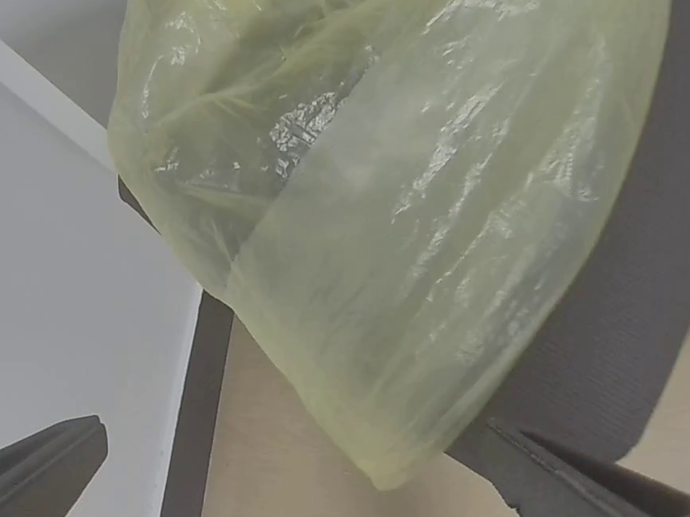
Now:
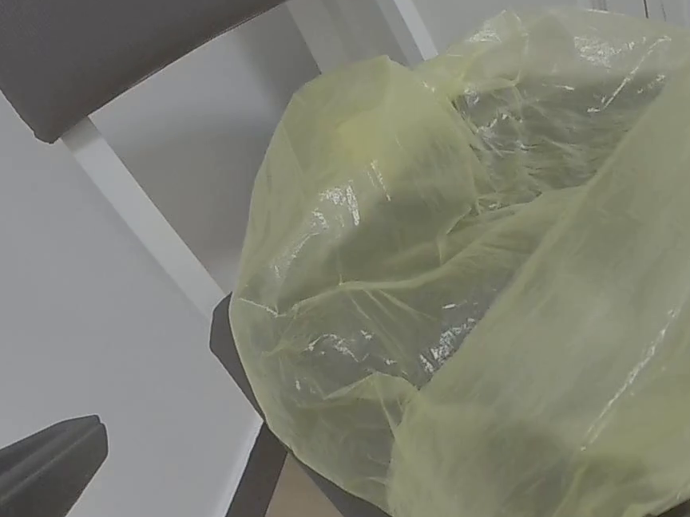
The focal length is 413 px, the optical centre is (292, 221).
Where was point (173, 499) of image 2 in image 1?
[136, 360]
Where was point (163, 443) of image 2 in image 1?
[114, 311]
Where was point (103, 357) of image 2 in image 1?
[40, 241]
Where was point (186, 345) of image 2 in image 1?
[117, 216]
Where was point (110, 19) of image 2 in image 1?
out of view
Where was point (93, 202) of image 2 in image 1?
out of view
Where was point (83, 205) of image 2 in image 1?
out of view
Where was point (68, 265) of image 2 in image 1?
out of view
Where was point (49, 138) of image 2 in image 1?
out of view
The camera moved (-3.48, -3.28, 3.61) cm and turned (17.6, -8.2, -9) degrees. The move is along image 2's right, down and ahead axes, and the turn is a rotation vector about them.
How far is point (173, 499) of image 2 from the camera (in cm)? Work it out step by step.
Match in image 1: (136, 360)
Lens distortion: too large to triangulate
Depth ≈ 46.8 cm
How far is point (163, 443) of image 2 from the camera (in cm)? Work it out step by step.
Match in image 1: (114, 311)
Lens distortion: too large to triangulate
Depth ≈ 47.7 cm
